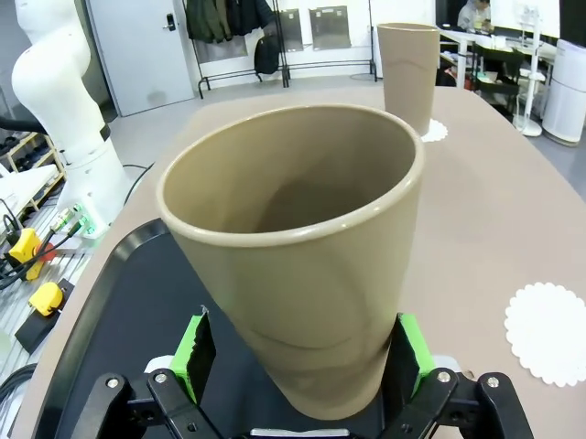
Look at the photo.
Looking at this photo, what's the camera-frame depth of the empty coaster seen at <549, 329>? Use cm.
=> I'd estimate 19.5 cm.
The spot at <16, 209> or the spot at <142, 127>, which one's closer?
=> the spot at <16, 209>
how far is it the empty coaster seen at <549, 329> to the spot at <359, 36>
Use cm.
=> Straight line: 389.2 cm.
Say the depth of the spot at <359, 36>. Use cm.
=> Roughly 328.4 cm from the viewpoint.
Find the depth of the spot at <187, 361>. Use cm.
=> Roughly 10.1 cm.
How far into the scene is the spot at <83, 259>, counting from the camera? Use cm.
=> That's 55.3 cm.
